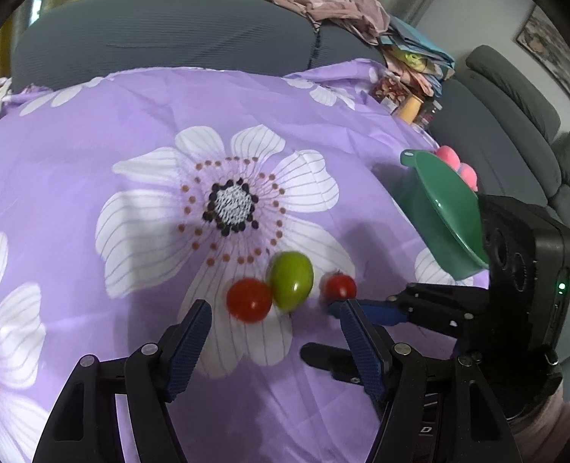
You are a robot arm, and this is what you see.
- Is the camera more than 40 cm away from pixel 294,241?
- no
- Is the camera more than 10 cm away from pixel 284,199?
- yes
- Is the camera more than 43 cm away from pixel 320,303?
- no
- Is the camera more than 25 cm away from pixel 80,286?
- no
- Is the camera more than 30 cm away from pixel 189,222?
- no
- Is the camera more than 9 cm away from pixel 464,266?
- yes
